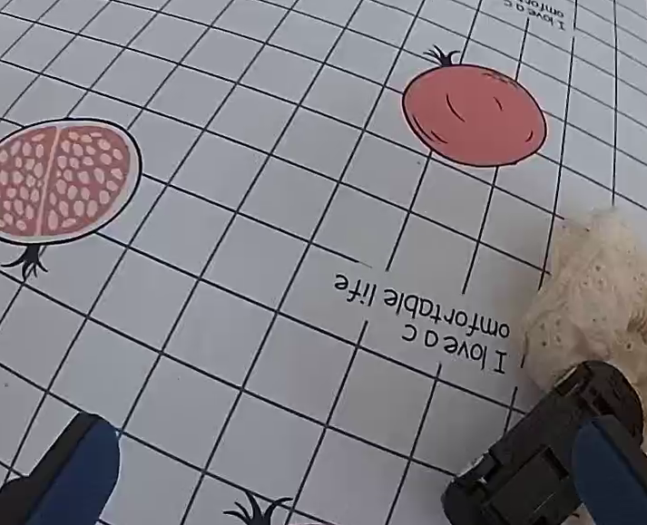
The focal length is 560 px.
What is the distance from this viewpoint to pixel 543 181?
0.749 feet

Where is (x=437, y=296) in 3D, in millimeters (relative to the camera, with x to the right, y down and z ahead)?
(41, 12, 197)

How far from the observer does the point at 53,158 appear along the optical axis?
20.2 cm

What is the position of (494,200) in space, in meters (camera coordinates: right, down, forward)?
(0.070, -0.025, 0.220)

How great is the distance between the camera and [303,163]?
21.5 cm

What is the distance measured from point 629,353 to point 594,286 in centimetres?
2.6

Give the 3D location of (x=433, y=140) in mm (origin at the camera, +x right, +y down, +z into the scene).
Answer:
(46, -52, 229)

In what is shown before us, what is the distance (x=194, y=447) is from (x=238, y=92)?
145 millimetres

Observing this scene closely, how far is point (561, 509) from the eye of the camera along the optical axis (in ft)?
0.464

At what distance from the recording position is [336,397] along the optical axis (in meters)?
0.177

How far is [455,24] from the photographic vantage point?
0.268m

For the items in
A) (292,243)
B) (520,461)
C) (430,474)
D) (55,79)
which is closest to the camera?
(520,461)

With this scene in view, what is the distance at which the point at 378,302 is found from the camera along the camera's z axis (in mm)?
193

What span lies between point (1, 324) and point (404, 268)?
146 mm

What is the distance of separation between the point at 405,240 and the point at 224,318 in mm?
72

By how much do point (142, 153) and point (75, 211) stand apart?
35 millimetres

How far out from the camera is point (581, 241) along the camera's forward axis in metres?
0.178

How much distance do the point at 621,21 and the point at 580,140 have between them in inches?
5.29

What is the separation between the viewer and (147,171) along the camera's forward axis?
20.5cm

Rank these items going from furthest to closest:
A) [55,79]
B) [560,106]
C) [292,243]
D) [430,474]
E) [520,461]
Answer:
[560,106] > [55,79] > [292,243] > [430,474] > [520,461]

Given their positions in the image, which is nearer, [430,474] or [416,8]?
[430,474]

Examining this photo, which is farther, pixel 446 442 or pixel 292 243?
pixel 292 243

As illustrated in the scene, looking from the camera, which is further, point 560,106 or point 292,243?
point 560,106
